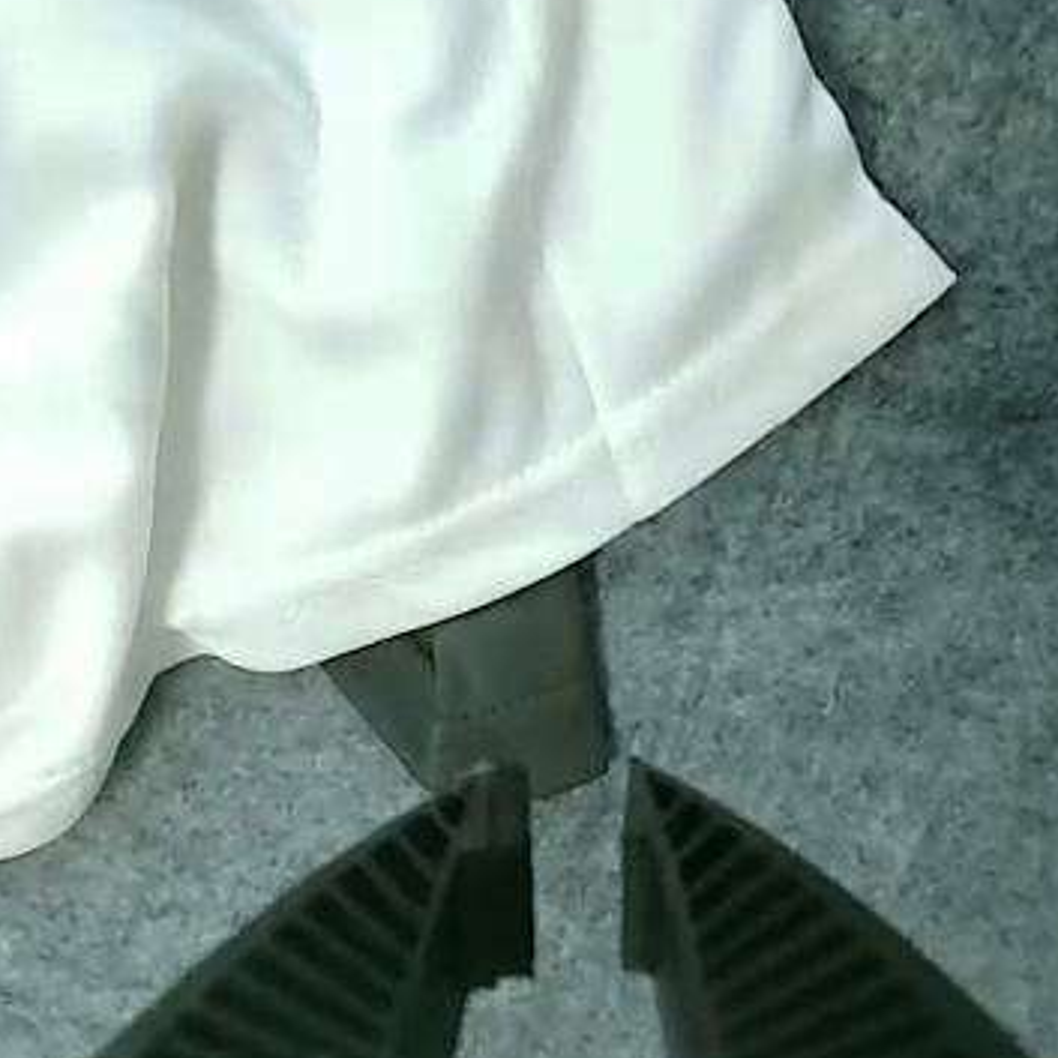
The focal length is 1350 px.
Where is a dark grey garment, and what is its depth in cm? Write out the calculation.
Position in the image: (496, 687)
Edges: (392, 747), (602, 666)
Apparent size = √((602 − 392)² + (747 − 666)²) = 225 px
Physical size ≈ 4.0 cm
Depth = focal length × physical size / apparent size = 1350 × 4.0 / 225 = 24.0 cm
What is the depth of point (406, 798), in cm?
24.4
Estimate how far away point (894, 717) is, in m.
0.234
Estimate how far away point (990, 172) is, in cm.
22.1
